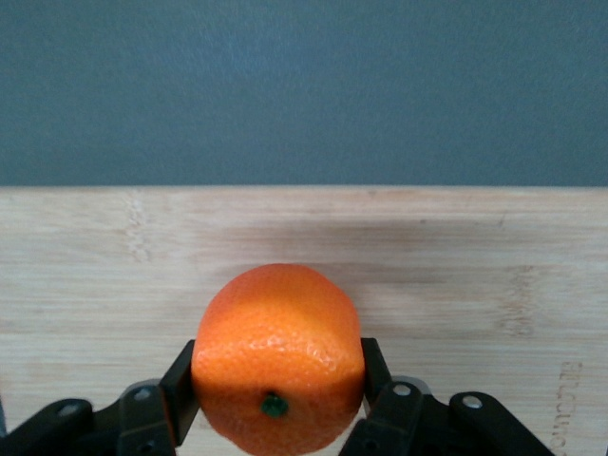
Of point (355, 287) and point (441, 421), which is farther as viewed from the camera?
point (355, 287)

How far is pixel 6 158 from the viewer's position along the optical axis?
0.183 m

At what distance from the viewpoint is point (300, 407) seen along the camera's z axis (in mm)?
122

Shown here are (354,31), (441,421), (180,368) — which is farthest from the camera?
(354,31)

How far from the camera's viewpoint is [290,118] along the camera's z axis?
174 millimetres

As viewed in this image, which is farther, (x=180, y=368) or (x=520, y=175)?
(x=520, y=175)

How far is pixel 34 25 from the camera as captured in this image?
16.9 centimetres

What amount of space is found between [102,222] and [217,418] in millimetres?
107

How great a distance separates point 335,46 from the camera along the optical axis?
6.57 inches

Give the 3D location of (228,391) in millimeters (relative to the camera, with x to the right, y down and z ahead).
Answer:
(-26, 53, 123)

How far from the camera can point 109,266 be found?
0.180 metres

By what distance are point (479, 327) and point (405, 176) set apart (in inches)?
3.23

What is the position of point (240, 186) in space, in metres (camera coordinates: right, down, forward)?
(-0.033, -0.022, 0.182)

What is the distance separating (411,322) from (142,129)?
0.161 meters

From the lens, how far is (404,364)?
18.4 cm

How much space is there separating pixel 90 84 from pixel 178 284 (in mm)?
104

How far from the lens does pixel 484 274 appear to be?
6.80 inches

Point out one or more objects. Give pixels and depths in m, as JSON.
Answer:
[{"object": "orange", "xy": [278, 357], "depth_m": 0.119}]
